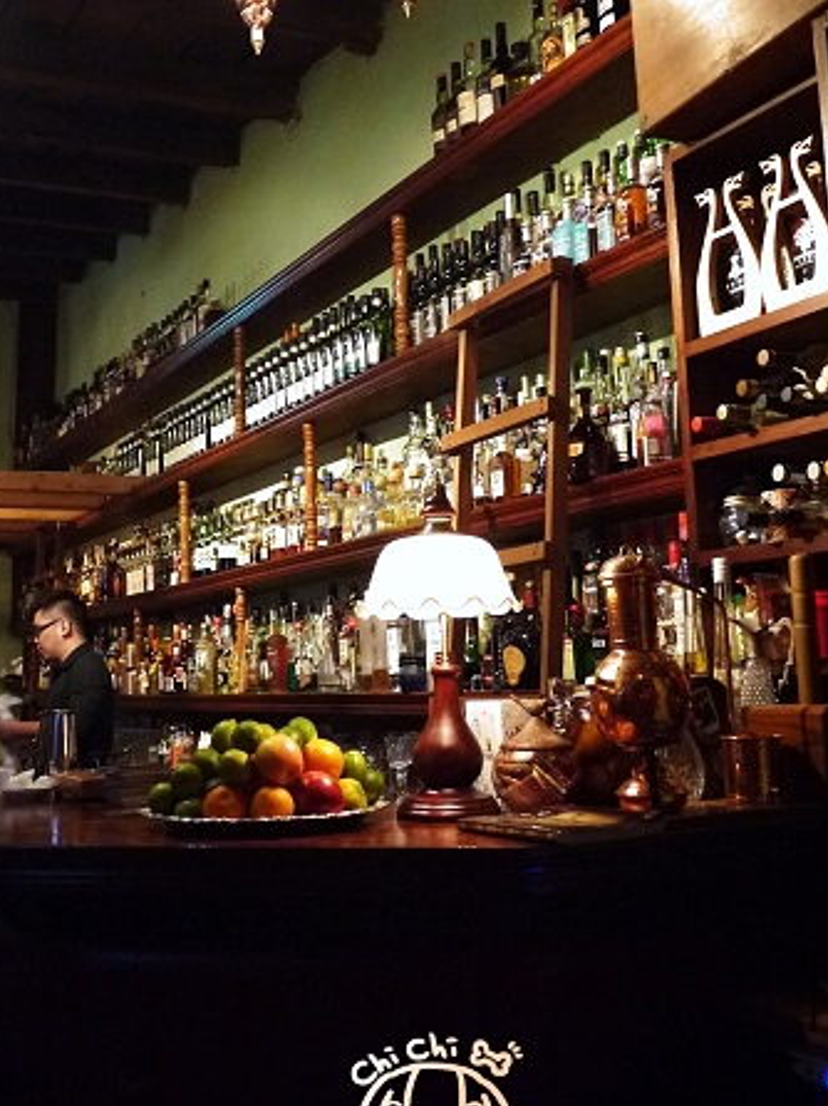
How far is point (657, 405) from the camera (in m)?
2.843
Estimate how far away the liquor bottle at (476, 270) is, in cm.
387.3
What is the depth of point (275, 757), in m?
2.041
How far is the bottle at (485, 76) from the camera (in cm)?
358.3
